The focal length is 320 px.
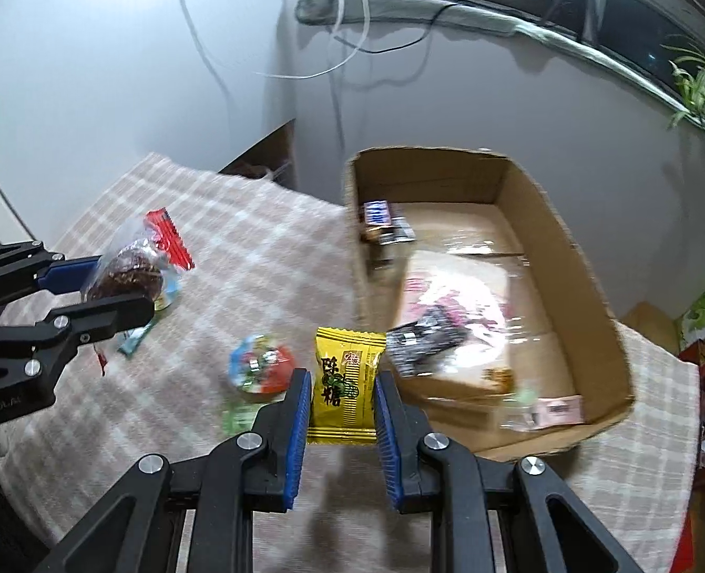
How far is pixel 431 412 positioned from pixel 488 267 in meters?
0.11

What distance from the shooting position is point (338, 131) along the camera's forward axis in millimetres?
680

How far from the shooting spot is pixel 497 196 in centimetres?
30.6

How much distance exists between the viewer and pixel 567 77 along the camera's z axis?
14.00 inches

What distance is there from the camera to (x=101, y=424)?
17.5cm

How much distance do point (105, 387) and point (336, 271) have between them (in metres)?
0.22

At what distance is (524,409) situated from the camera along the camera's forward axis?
18.6 cm

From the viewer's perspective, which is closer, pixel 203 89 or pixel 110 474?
pixel 110 474

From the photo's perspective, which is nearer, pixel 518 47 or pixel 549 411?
pixel 549 411

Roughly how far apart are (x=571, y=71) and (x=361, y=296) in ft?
1.73

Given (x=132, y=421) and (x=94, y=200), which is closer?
(x=132, y=421)

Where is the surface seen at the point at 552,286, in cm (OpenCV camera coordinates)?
(16.5, -0.1, 23.1)

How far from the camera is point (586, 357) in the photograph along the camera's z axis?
18.6cm

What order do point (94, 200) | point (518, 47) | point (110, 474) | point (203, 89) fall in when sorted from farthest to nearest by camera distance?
1. point (203, 89)
2. point (518, 47)
3. point (94, 200)
4. point (110, 474)

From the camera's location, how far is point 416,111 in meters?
0.56

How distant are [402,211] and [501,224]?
10.1 cm

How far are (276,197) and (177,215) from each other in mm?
112

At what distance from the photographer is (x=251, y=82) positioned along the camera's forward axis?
524mm

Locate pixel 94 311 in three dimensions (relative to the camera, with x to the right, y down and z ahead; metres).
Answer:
(-0.117, 0.011, 0.113)

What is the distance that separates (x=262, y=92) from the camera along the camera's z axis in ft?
1.86

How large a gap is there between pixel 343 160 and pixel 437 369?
2.175ft

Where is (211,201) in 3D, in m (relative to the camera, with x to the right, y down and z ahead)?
(-0.151, -0.093, 0.317)

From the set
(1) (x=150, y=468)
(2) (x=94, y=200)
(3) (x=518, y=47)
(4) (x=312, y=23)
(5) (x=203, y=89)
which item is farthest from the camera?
(4) (x=312, y=23)
